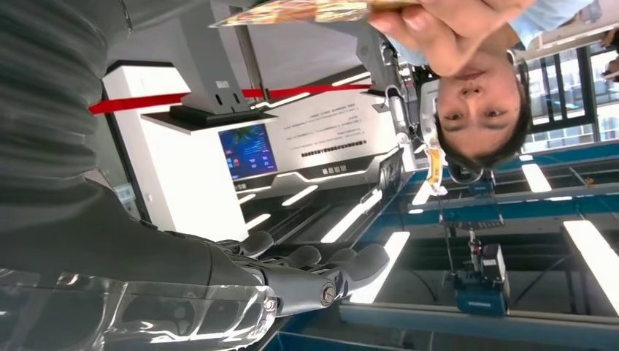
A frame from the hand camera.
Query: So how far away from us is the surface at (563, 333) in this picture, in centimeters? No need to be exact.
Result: 174 centimeters
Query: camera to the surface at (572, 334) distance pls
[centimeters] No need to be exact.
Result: 172 centimeters
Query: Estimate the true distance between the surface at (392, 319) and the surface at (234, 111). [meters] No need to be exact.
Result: 1.79 meters
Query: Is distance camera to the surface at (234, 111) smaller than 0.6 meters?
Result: no
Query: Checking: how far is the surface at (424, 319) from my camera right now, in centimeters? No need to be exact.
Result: 208 centimeters
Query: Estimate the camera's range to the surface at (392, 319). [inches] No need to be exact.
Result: 87 inches
